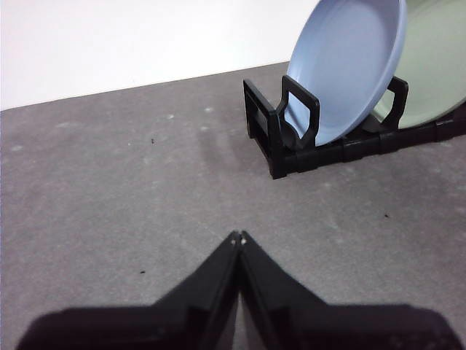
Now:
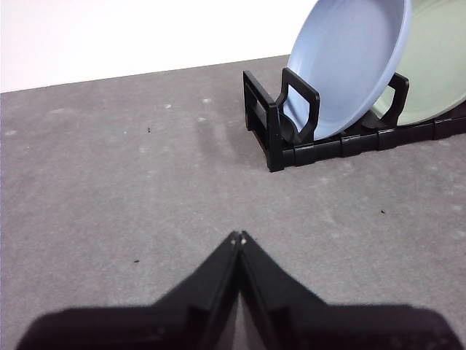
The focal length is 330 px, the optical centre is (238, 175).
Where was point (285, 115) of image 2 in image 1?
[286, 122]
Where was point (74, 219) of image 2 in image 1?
[81, 231]
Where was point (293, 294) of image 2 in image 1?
on the gripper
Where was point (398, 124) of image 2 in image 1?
[399, 127]
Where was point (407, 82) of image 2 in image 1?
[406, 85]
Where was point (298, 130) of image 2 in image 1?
[300, 137]
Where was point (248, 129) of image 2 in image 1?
[250, 137]
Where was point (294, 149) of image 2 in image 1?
[296, 156]
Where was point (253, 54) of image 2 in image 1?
[253, 62]
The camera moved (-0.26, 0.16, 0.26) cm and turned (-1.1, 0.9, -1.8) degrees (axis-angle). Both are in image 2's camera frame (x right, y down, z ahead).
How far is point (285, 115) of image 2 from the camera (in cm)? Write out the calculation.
Match in image 1: (286, 122)
Lens distortion: small
Without the rotation = (286, 122) rotated by (1.1, -0.9, 1.8) degrees = (283, 117)
Shift in x = 283 − 285 = -2 px, too small to triangulate
Depth by eye ≈ 41.8 cm
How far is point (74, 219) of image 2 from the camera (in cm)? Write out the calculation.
Match in image 1: (81, 231)
Lens distortion: small
Without the rotation = (81, 231) rotated by (1.1, -0.9, 1.8) degrees = (73, 220)
Shift in x = 73 − 74 = -1 px, too small to triangulate
Depth by eye ≈ 32.2 cm
